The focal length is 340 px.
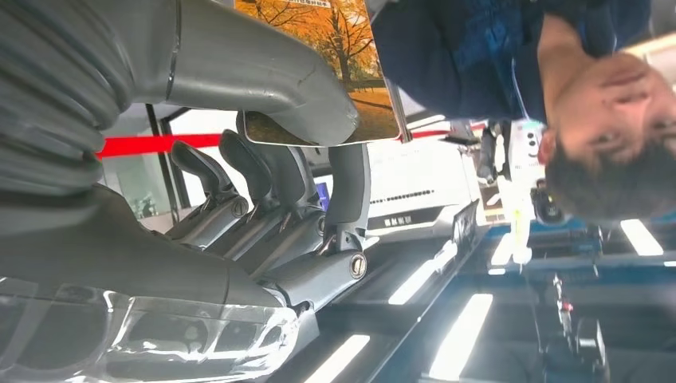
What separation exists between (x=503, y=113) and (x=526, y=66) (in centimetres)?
7.8

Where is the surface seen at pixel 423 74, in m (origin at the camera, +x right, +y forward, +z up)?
(0.142, 0.558, 0.198)

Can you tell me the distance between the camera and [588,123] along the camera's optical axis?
45.8 cm

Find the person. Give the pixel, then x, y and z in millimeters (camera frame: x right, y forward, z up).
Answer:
[558,72], at (345, 529, 193)

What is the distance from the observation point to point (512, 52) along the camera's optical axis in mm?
550

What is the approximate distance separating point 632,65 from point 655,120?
3.31 inches

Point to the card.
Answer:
[339,69]

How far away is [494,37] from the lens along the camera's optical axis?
21.67 inches

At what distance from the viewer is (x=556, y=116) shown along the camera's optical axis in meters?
0.50

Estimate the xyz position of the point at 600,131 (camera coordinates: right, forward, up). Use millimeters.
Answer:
(348, 448, 85)

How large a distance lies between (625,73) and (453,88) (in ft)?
0.72

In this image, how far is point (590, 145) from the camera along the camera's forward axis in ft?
1.49

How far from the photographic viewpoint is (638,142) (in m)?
0.42

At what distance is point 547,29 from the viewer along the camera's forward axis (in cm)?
54.9

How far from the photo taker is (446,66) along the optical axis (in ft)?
1.82
